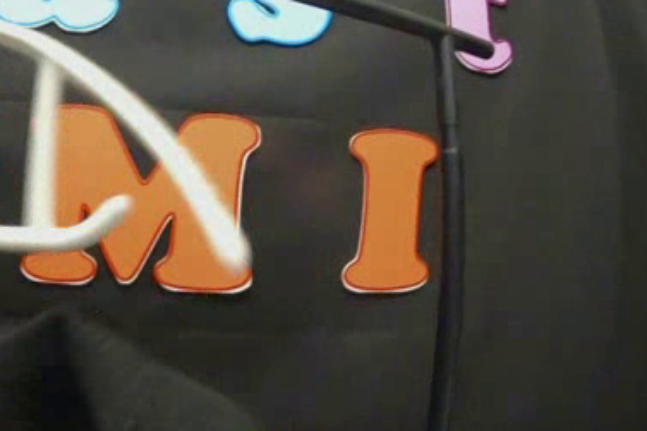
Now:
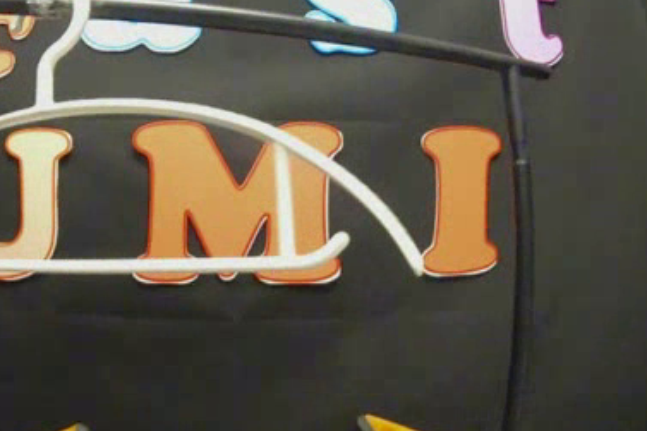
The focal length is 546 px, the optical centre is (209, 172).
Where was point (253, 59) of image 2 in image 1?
[172, 45]
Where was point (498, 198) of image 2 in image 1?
[430, 210]
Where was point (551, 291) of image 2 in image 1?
[484, 312]
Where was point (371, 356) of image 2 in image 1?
[285, 375]
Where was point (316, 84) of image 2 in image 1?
[241, 77]
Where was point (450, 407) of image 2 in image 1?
out of view
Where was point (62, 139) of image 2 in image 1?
out of view
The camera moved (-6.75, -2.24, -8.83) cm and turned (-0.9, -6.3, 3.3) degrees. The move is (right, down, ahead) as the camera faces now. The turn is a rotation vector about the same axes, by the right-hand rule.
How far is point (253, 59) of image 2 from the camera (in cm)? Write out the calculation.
Same point in image 1: (172, 45)
Lens distortion: too large to triangulate
Depth by eye ≈ 101.6 cm
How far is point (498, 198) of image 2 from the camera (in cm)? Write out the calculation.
Same point in image 1: (430, 210)
Lens distortion: too large to triangulate
Depth by eye ≈ 92.9 cm
